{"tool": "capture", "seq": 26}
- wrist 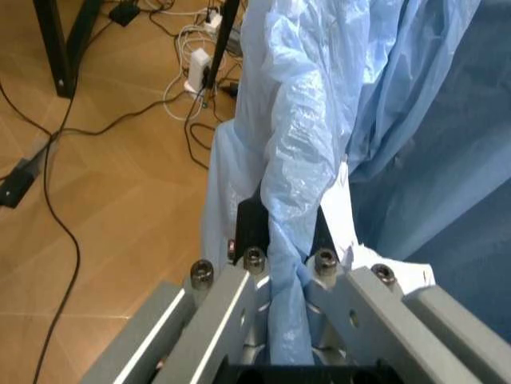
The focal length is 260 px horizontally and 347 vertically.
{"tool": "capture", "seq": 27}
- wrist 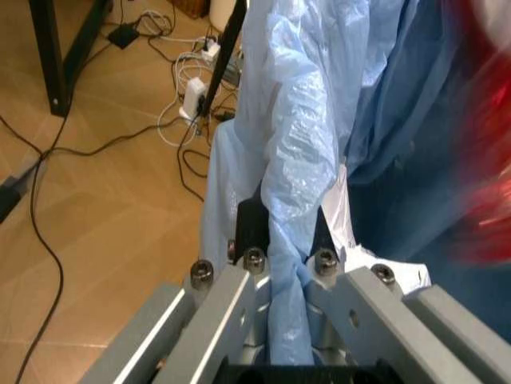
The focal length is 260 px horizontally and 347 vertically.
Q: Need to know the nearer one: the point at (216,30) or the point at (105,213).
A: the point at (105,213)
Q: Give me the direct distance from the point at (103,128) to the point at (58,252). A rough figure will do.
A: 443 mm
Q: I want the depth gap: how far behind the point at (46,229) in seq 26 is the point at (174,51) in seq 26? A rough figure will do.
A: 574 mm
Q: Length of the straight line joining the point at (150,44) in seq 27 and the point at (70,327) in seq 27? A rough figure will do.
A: 1171 mm
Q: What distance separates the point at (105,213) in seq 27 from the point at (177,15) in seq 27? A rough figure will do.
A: 1228 mm
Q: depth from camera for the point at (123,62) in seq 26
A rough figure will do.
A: 1216 mm
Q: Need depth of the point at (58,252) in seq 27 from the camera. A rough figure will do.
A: 802 mm
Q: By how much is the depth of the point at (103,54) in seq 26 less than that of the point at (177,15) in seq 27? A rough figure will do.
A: 507 mm
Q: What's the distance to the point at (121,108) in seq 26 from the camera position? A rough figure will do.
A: 1088 mm
